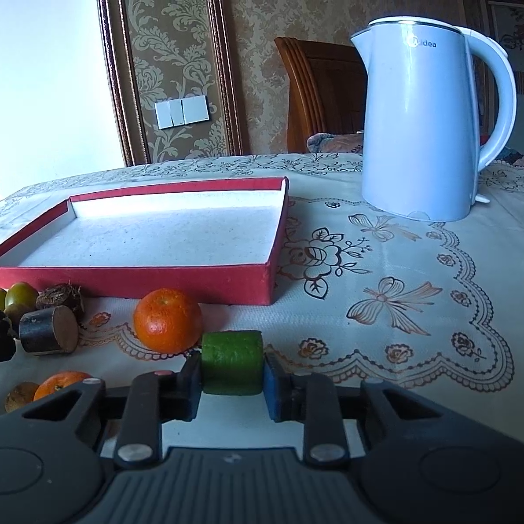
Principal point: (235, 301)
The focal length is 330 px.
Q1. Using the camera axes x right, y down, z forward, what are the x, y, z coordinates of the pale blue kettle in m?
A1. (0.205, -0.176, 0.264)

